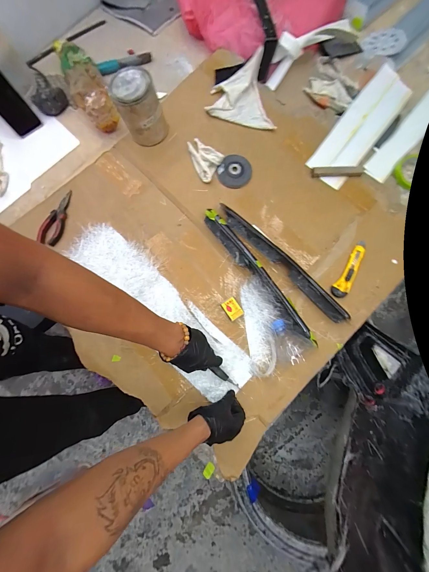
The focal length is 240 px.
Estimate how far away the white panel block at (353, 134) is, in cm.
67.0
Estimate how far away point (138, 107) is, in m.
0.572
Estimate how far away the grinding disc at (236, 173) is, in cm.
65.3
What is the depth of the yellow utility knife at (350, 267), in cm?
60.3
